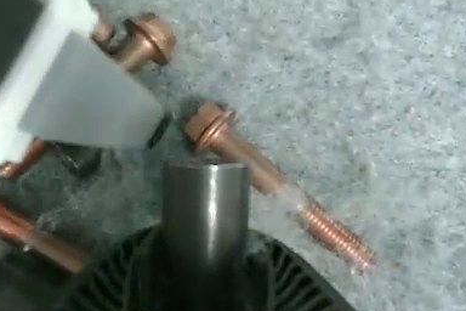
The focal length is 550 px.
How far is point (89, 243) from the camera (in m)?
0.165
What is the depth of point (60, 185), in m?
0.171
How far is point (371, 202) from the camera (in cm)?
17.9
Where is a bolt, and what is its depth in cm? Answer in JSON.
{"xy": [211, 131], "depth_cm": 16.8}
